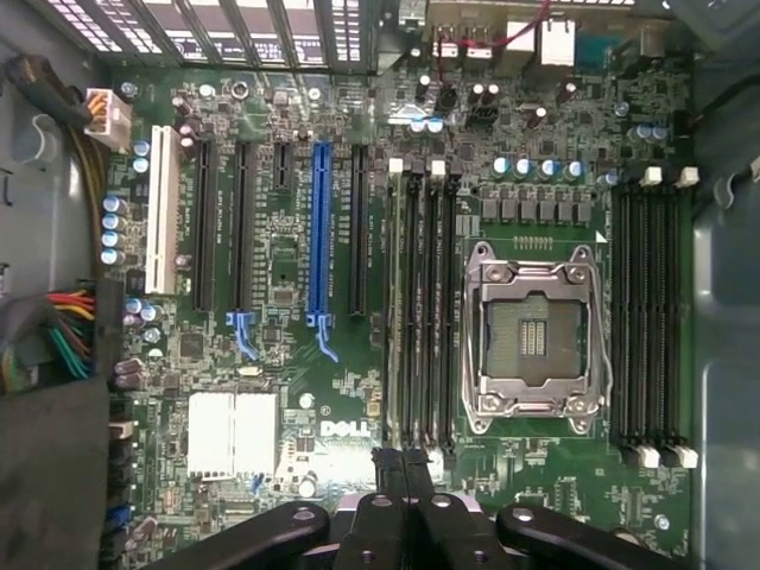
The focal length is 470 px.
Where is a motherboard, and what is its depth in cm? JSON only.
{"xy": [407, 255], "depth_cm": 25.2}
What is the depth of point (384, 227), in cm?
25.4
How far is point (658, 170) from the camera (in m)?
0.241
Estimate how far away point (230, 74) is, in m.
0.254
